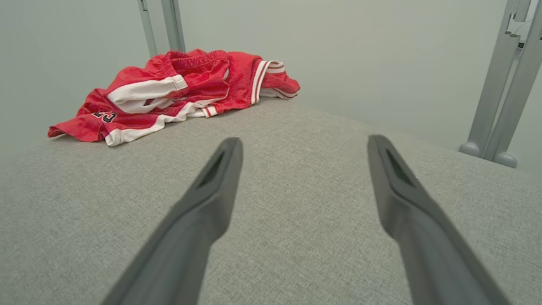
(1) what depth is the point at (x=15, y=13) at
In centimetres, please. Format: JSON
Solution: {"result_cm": 77.8}
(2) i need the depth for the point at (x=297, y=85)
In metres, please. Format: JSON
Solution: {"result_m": 0.612}
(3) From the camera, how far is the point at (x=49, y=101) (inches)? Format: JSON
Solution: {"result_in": 35.7}
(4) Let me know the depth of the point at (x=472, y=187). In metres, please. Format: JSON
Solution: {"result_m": 0.315}
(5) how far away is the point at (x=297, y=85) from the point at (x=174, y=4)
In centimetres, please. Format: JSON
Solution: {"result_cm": 71.6}
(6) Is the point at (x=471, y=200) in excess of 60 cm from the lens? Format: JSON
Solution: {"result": false}
